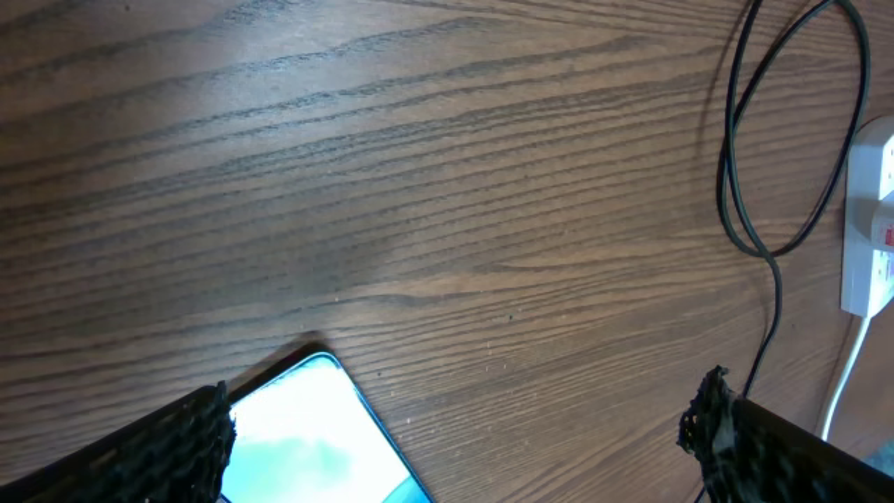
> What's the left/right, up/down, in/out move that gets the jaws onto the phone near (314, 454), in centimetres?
6.4 centimetres to the left, then 11.2 centimetres down, then 8.2 centimetres forward
